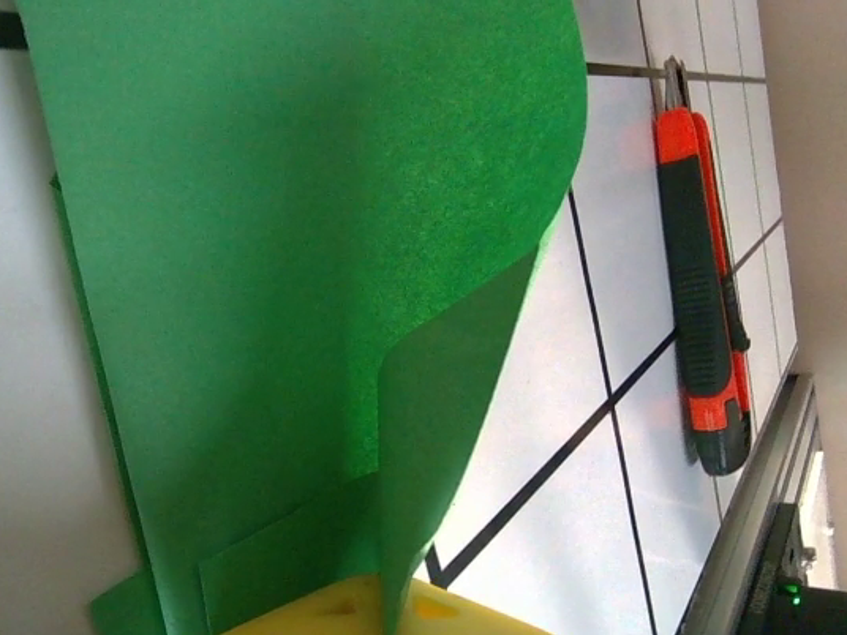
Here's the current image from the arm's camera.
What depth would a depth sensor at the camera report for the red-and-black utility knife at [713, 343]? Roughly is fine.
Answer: 24 cm from the camera.
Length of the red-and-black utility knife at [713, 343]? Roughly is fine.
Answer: It comes to about 16 cm.
